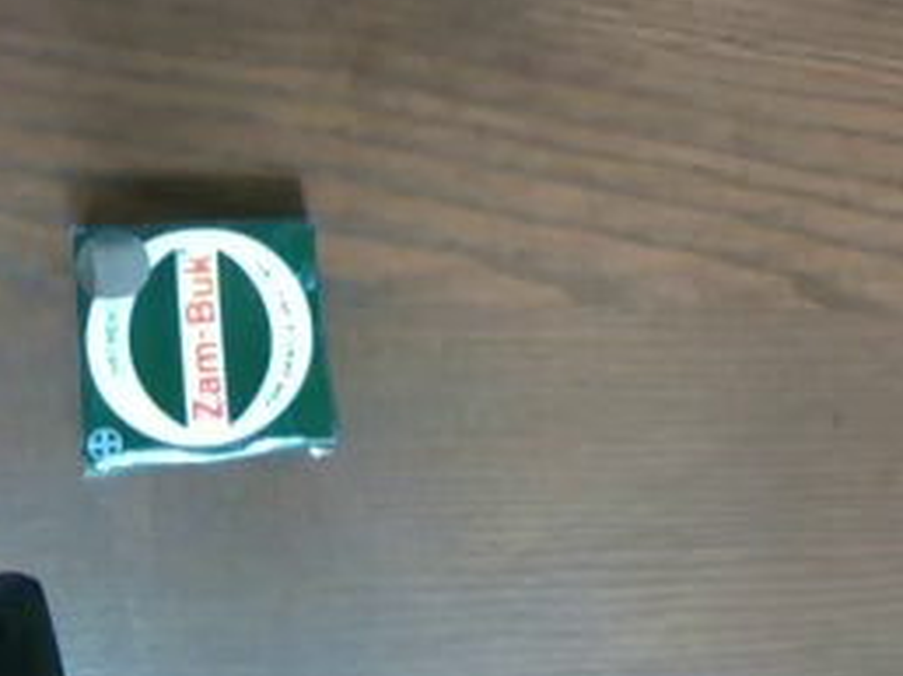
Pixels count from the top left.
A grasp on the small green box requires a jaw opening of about 6.0 centimetres.
